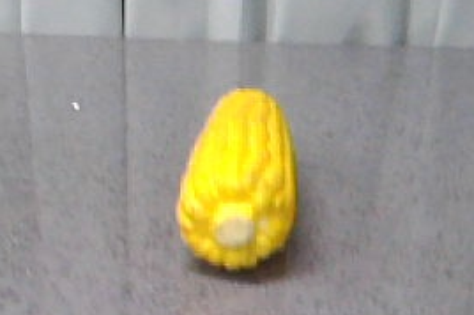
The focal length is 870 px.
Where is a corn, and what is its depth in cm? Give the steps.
Location: (239, 179)
Edges: (183, 178), (296, 178)
Size in pixels = 296 - 183 = 113 px
True size ~ 4.9 cm
Distance from the camera = focal length * true size / size in pixels = 870 * 4.9 / 113 = 37.7 cm
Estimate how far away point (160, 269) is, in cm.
37.7
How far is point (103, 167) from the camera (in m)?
0.488
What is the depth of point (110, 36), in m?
0.772
